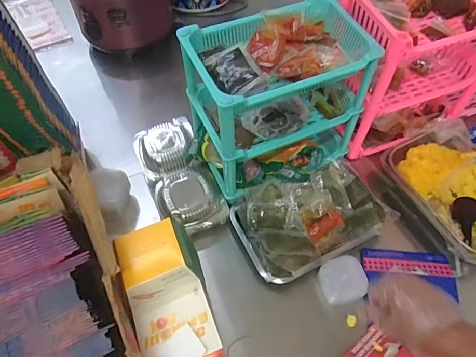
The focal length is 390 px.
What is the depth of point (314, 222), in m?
0.790
